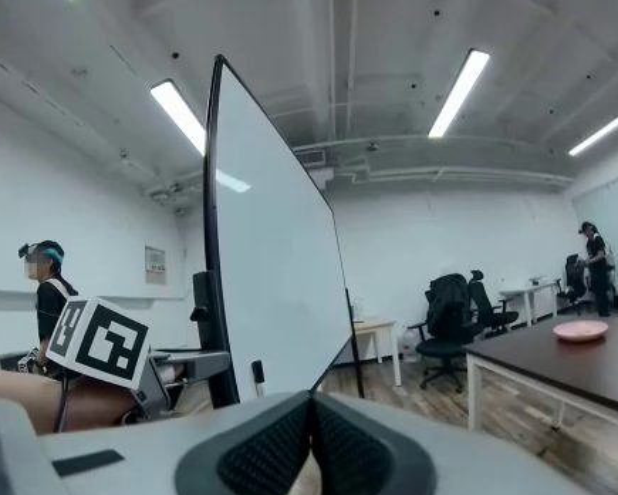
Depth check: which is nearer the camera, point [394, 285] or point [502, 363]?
point [502, 363]
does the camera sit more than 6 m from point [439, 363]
No.
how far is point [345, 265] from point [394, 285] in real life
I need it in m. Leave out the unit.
0.81
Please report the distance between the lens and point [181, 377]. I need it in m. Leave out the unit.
0.18
